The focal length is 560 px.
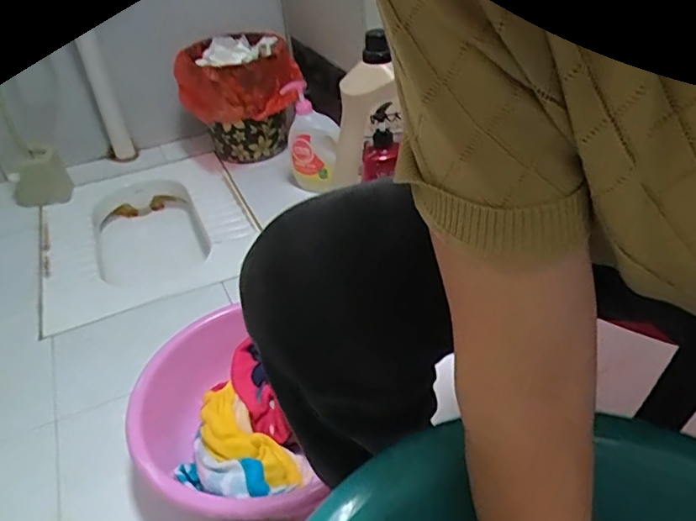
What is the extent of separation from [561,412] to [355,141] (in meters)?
0.81

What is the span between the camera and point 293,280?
34.7cm

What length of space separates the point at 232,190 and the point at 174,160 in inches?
10.96

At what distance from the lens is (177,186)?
1.45 meters

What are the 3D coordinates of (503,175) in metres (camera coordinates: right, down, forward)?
(0.061, -0.034, 0.220)

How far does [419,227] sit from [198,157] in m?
1.14

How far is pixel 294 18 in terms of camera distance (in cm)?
142.4

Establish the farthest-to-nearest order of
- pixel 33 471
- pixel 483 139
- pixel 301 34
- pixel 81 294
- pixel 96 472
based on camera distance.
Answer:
pixel 301 34, pixel 81 294, pixel 33 471, pixel 96 472, pixel 483 139

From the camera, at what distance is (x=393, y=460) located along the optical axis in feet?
1.10

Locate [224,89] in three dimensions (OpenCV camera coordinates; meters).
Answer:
(-0.273, -0.380, 1.244)

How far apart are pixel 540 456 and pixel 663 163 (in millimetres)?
152

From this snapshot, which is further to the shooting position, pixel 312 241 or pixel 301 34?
pixel 301 34

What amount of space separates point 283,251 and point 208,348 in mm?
468

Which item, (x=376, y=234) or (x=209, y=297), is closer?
(x=376, y=234)

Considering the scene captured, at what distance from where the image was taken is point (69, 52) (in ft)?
3.97

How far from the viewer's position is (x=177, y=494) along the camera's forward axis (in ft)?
1.96

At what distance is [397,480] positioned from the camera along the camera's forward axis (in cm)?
33.1

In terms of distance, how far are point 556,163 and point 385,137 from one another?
0.76m

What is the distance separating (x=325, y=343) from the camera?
357 millimetres

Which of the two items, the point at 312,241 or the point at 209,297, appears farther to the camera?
the point at 209,297

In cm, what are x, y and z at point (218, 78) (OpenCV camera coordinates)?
(-28.4, -39.7, 122.3)

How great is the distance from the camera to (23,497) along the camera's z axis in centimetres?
81.7

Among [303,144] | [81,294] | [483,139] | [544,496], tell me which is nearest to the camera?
[483,139]
